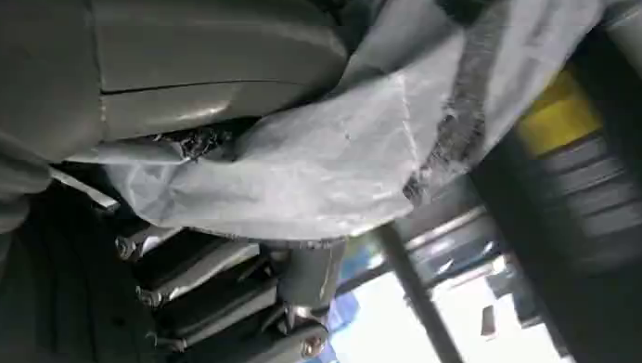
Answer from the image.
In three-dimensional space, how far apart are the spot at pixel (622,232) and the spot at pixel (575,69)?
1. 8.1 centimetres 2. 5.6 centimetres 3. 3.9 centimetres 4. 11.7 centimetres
4
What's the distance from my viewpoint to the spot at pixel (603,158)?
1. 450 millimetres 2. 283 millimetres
2
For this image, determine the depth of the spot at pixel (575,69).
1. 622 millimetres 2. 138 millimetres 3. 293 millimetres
3
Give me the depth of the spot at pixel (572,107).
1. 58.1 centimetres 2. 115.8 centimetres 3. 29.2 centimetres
3
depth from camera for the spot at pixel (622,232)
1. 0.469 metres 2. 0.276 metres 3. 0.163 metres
2
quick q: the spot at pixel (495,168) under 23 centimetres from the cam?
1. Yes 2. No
2
